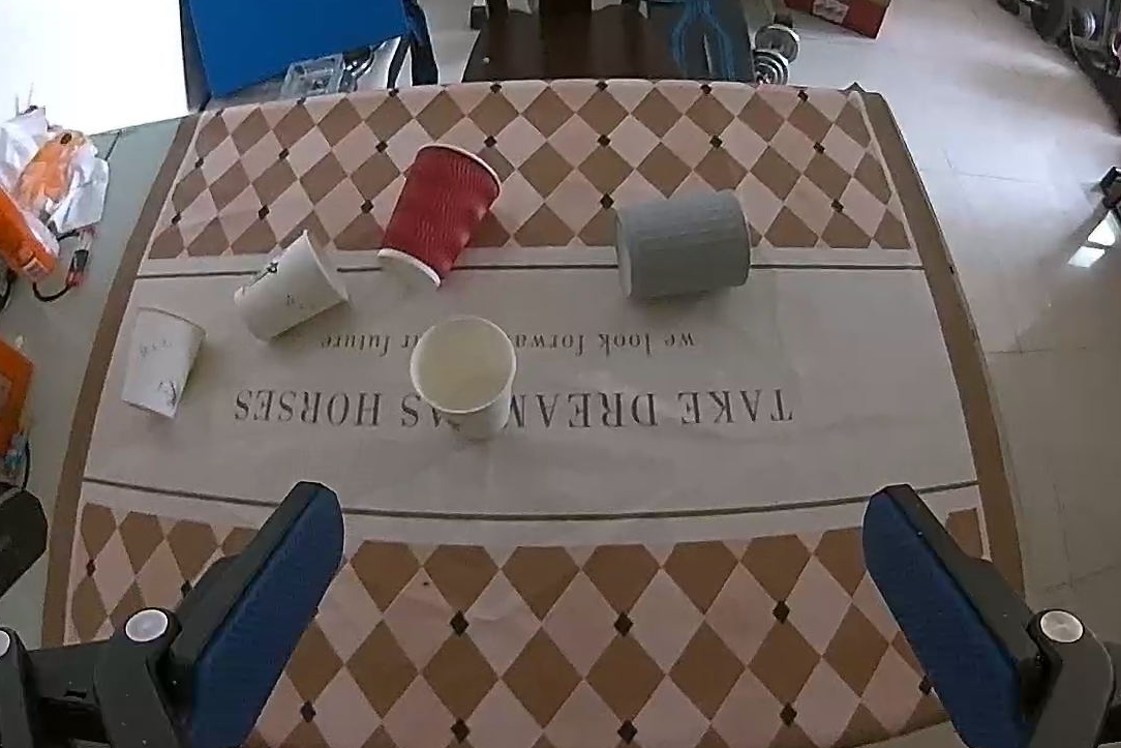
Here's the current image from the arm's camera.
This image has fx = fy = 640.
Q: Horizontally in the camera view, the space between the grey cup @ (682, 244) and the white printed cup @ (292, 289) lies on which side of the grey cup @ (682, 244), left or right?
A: left
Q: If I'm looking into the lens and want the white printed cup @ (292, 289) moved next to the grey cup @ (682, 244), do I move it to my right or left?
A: left
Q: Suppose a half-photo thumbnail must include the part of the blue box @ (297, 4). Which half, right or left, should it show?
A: left
